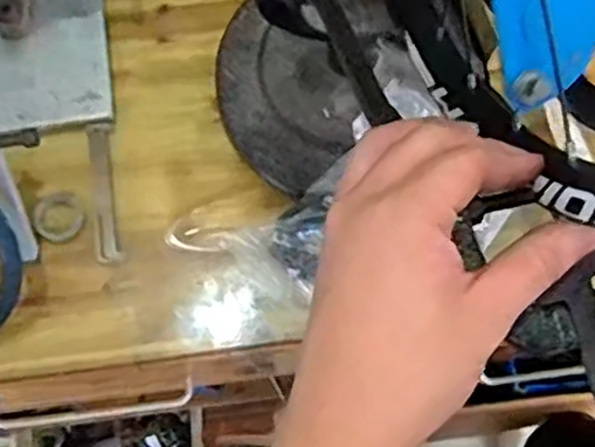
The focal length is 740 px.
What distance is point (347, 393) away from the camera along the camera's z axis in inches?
10.65

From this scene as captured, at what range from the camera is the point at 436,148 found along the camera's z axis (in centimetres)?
29.0

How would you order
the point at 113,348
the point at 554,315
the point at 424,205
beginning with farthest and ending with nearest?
1. the point at 113,348
2. the point at 554,315
3. the point at 424,205

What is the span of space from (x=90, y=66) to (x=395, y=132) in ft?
1.565

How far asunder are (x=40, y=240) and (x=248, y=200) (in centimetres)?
19.0

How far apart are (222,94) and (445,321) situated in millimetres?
460

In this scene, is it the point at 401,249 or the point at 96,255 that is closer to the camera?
the point at 401,249

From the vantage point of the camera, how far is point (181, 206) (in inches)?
26.66

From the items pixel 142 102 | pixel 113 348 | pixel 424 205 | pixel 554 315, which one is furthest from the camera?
pixel 142 102

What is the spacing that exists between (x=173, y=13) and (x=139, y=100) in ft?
0.338

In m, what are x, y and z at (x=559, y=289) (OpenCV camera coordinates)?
(0.102, 0.026, 0.290)

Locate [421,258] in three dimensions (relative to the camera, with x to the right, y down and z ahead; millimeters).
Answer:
(43, 12, 258)

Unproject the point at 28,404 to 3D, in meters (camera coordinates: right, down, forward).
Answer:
(-0.300, 0.202, 0.821)

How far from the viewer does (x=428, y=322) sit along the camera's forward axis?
0.259 meters

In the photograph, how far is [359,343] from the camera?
0.269 meters

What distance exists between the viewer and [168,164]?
69.4cm

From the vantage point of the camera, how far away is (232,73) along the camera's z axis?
0.676 meters

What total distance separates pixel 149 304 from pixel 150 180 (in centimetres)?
11.8

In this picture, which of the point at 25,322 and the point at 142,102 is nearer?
the point at 25,322

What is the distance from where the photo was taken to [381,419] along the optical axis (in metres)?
0.267

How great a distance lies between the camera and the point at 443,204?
10.28 inches

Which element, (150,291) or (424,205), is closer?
(424,205)
